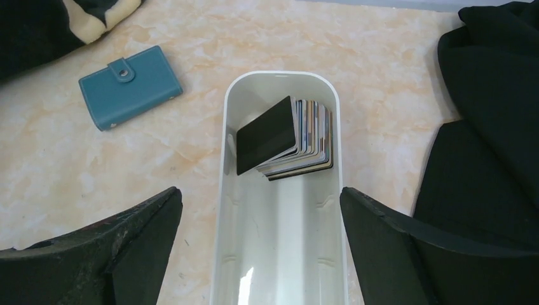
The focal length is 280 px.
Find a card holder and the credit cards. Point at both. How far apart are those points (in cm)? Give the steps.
Card holder: pixel (130, 86), depth ≈ 32.1 cm
Credit cards: pixel (286, 136), depth ≈ 25.3 cm
Difference in the image plane ≈ 19.0 cm
Depth difference = 32.1 − 25.3 = 6.8 cm
Total distance = √(difference in the image plane² + depth difference²) = √(19.0² + 6.8²) = 20.2 cm
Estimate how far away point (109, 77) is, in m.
0.324
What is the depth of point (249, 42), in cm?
36.6
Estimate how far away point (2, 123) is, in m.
0.327
